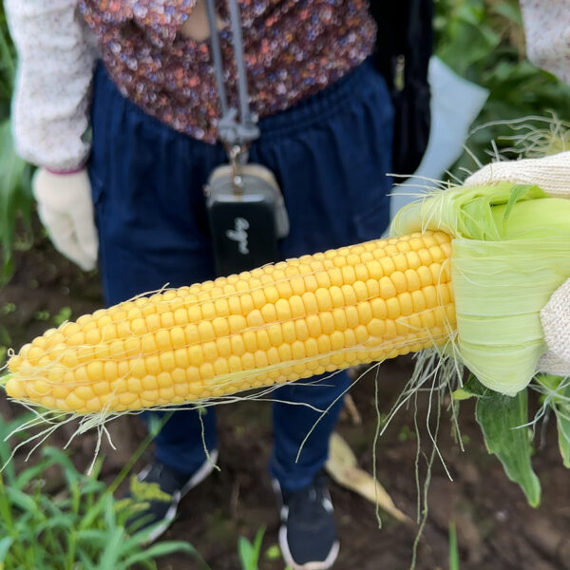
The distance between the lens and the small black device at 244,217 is 107.2 centimetres.
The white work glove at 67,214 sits 119.1 centimetres from the camera.
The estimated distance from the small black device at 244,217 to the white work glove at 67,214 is 27.4 centimetres.
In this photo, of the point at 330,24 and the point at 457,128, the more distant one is the point at 457,128.
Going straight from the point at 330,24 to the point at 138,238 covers 37.8 centimetres.
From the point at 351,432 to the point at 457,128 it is 61.7 centimetres.
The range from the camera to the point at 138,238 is 116.8 centimetres.
